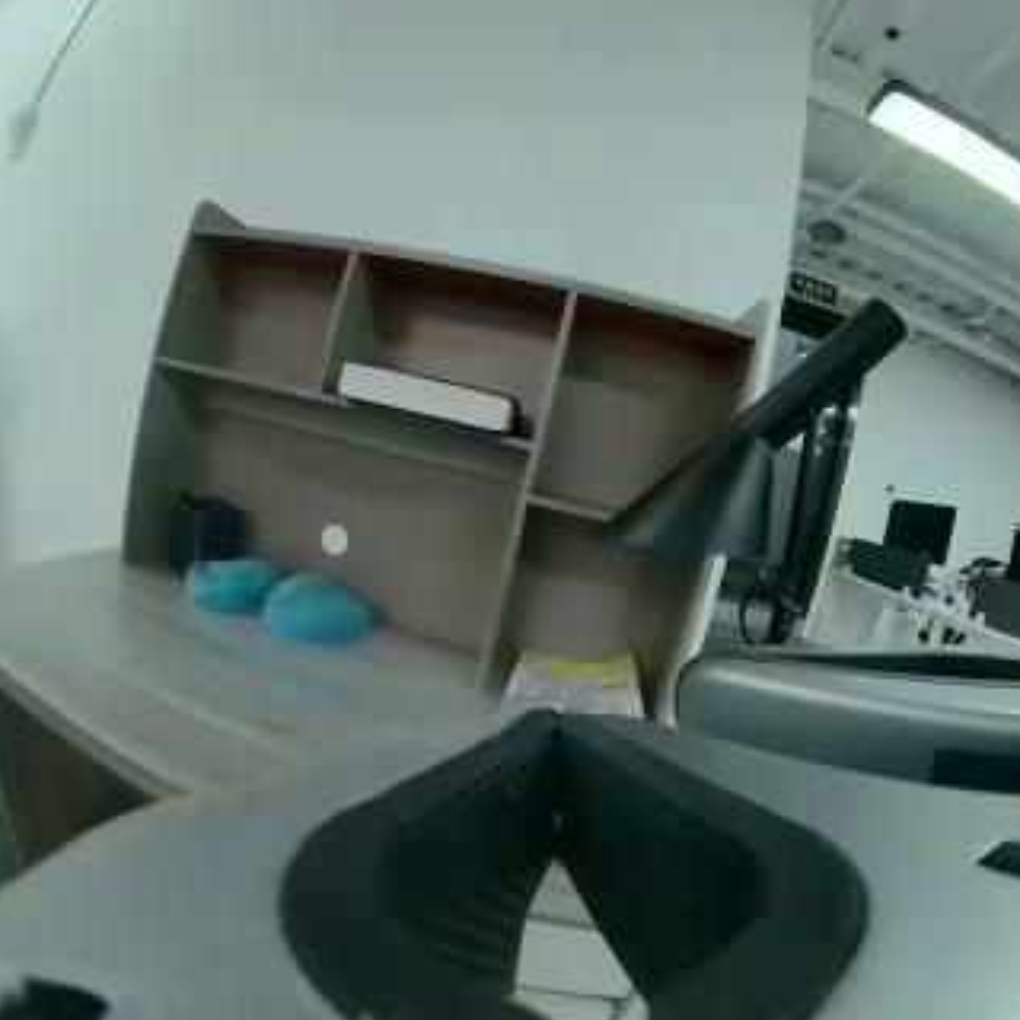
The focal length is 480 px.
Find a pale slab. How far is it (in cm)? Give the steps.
Position in the image: (425, 400)
Edges: (340, 377), (523, 421)
Apparent span = sqrt((523 - 340)^2 + (421 - 377)^2) = 188 px
Real span ≈ 23.2 cm
Depth = focal length * real span / apparent span = 480 * 23.2 / 188 = 59.2 cm
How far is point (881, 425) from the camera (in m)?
3.071
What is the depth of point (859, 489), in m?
3.099
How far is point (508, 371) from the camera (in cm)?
72.7
